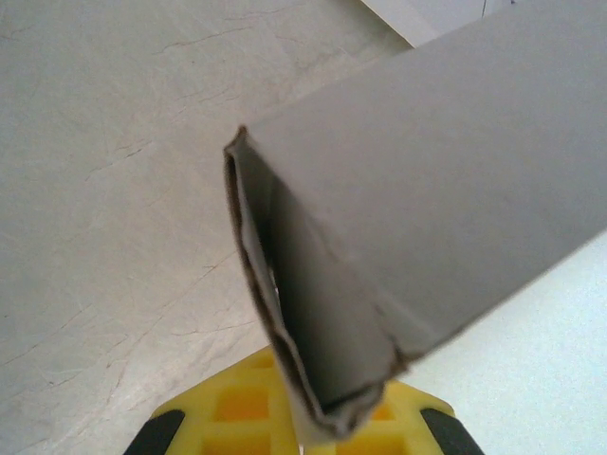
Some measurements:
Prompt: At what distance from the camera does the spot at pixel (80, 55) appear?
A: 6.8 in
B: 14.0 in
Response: A

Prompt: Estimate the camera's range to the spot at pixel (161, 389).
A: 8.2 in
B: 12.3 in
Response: A

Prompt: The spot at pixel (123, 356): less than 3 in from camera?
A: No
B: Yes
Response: A

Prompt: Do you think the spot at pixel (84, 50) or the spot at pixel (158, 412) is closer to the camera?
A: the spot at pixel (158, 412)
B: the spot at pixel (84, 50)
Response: A

